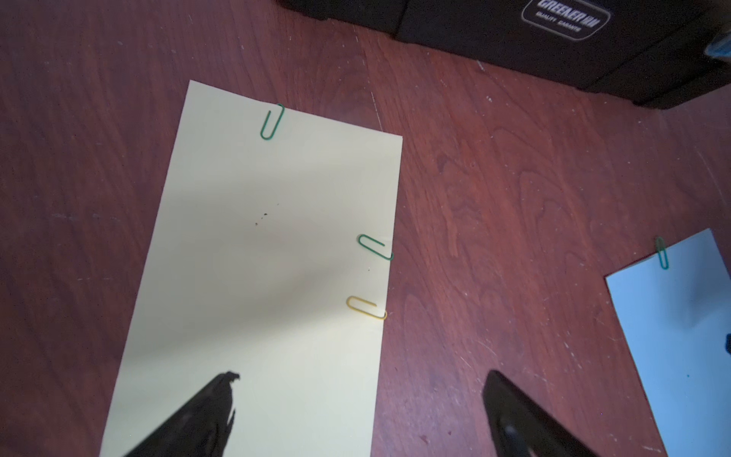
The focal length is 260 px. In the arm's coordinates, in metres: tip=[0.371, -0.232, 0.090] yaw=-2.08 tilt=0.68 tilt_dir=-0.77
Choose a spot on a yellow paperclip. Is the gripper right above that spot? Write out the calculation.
Yellow paperclip: pixel (366, 308)
Spot straight below the gripper: (336, 339)
Offset right in the image ≈ 0.019 m
Offset up in the image ≈ 0.019 m
Image right, in the arm's axes = (cos(yaw), sin(yaw)) = (cos(-2.08), sin(-2.08)) = (-0.487, -0.873)
Image up, in the arm's axes = (-sin(yaw), cos(yaw)) = (0.873, -0.487)
Move = offset right * image right + offset up * image up = 0.019 * (-0.487, -0.873) + 0.019 * (0.873, -0.487) = (0.007, -0.026) m
Target = tip + move = (0.371, -0.232) + (0.007, -0.026) = (0.378, -0.258) m
Distance to move = sqrt(0.007^2 + (-0.026)^2) = 0.027 m
Lined up (within 0.02 m)? 0.027 >= 0.02, so no
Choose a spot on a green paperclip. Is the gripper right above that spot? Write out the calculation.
Green paperclip: pixel (374, 246)
Spot straight below the gripper: (336, 339)
Offset right in the image ≈ 0.026 m
Offset up in the image ≈ 0.058 m
Image right, in the arm's axes = (cos(yaw), sin(yaw)) = (cos(-2.08), sin(-2.08)) = (-0.487, -0.873)
Image up, in the arm's axes = (-sin(yaw), cos(yaw)) = (0.873, -0.487)
Move = offset right * image right + offset up * image up = 0.026 * (-0.487, -0.873) + 0.058 * (0.873, -0.487) = (0.038, -0.051) m
Target = tip + move = (0.371, -0.232) + (0.038, -0.051) = (0.409, -0.283) m
Distance to move = sqrt(0.038^2 + (-0.051)^2) = 0.064 m
Lined up (within 0.02 m)? 0.064 >= 0.02, so no
